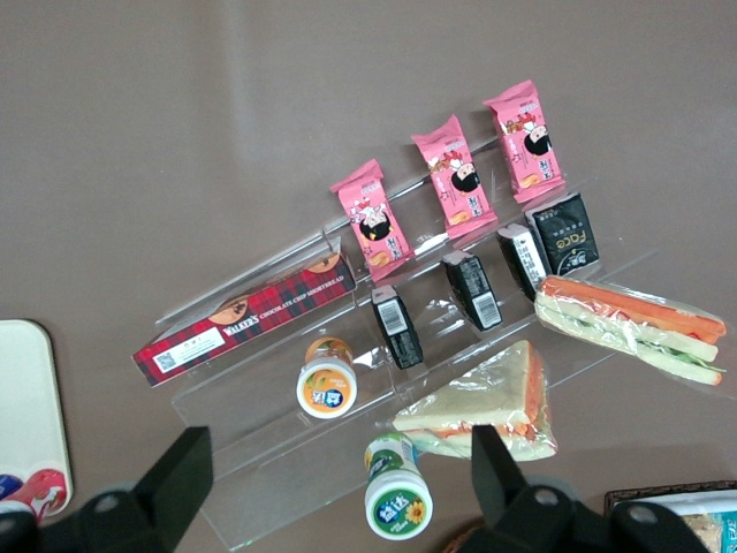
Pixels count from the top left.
Guess the length of the red tartan box at (248, 318). No need to be exact. Spell it out.
Answer:
twenty-four centimetres
Straight-line distance, the sandwich at (632, 326) to the black packet at (564, 234)? No need to be exact. Spell it out.
Answer:
twelve centimetres
Am I right that the red tartan box at (248, 318) is wider than 1.9 centimetres? (Y/N)
Answer:
Y
When you look at this photo, can you tell me which of the two, the sandwich at (632, 326) or the black packet at (564, 234), is positioned farther away from the camera that took it?
Answer:
the black packet
